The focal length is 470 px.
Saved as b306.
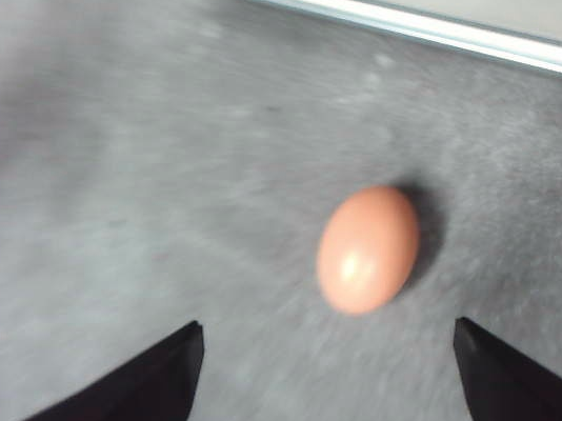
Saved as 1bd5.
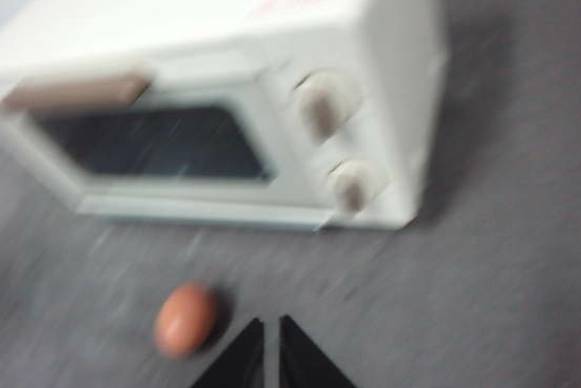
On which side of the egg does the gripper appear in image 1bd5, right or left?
right
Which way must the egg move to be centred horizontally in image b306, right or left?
left
